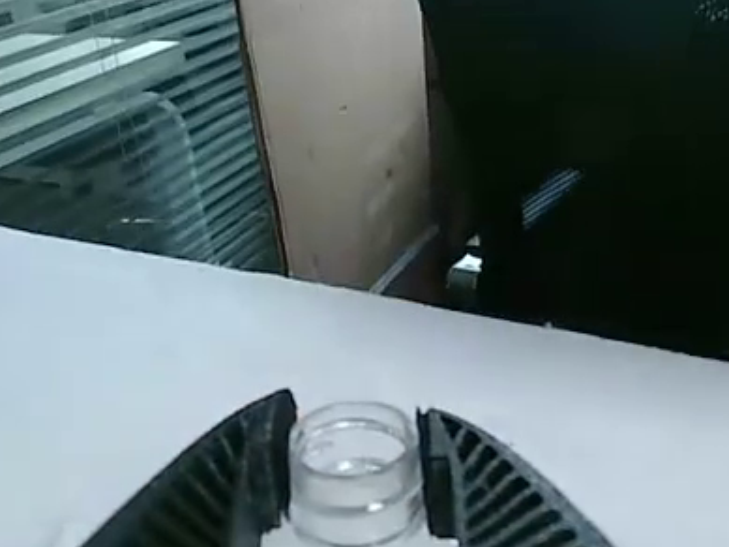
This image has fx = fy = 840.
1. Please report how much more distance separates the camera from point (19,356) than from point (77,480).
Roughly 12 cm.
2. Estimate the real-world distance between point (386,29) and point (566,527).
Roughly 105 cm.
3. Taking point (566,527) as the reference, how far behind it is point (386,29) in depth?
Roughly 99 cm.
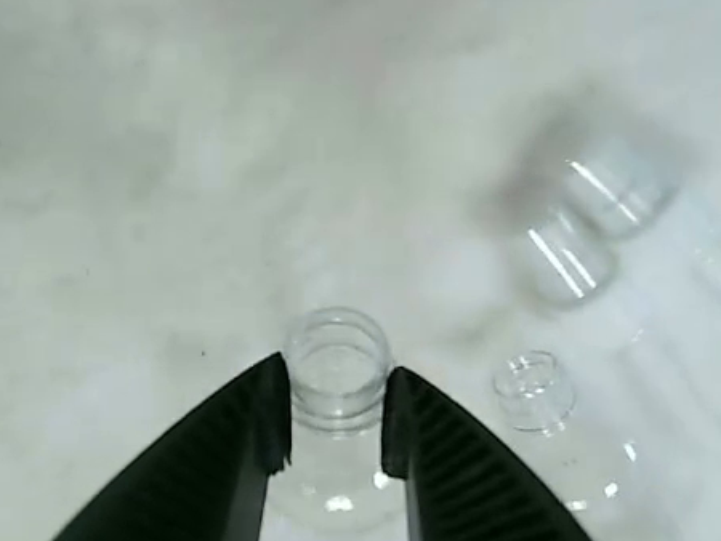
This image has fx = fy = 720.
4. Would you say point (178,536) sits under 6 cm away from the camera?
No.
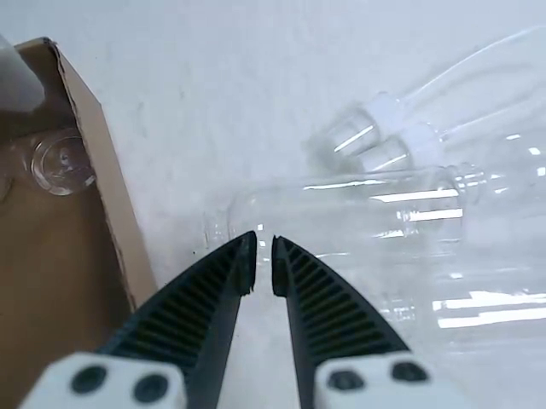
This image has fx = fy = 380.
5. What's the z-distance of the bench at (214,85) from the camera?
Roughly 23 cm.
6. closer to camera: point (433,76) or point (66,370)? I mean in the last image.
Point (66,370).
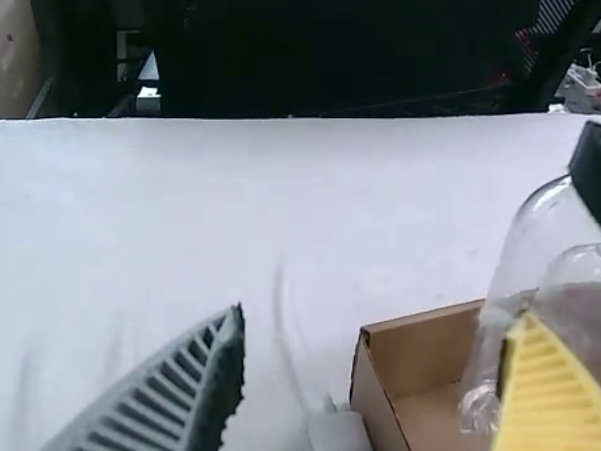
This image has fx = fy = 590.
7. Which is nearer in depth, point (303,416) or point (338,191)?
Point (303,416).
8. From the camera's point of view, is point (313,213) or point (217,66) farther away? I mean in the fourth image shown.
Point (217,66).
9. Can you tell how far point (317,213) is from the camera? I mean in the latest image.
Roughly 36 cm.
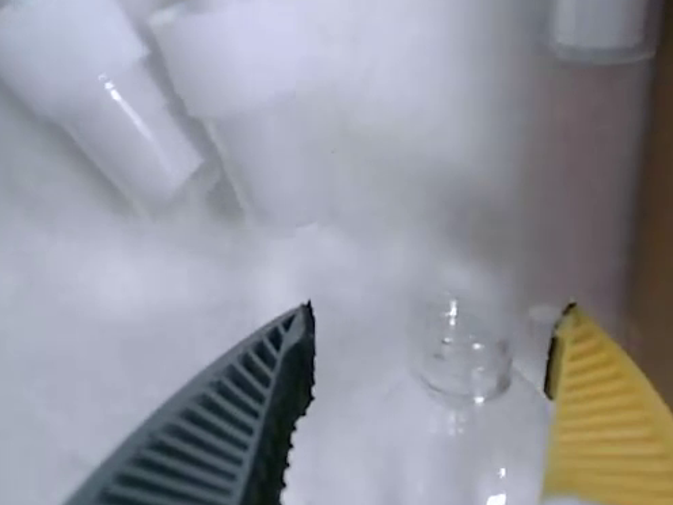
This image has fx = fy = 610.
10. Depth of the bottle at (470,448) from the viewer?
Roughly 16 cm.
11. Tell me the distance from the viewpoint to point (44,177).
Roughly 13 cm.
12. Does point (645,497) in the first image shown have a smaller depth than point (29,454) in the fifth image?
No.
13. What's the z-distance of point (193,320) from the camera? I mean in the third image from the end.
Roughly 9 cm.
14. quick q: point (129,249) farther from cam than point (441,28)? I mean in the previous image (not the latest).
No.
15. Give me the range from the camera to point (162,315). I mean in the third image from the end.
Roughly 9 cm.
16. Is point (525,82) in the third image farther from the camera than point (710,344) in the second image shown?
Yes.
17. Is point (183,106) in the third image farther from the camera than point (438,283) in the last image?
Yes.
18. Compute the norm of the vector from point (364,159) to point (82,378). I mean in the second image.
Roughly 9 cm.
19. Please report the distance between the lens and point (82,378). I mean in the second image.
Roughly 19 cm.
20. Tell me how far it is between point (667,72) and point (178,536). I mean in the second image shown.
Roughly 15 cm.
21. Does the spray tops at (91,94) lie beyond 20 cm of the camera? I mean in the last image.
No.
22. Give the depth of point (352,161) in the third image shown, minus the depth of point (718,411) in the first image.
-19 cm.
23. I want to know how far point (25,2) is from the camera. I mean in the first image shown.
Roughly 89 cm.
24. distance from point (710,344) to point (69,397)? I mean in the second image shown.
Roughly 17 cm.
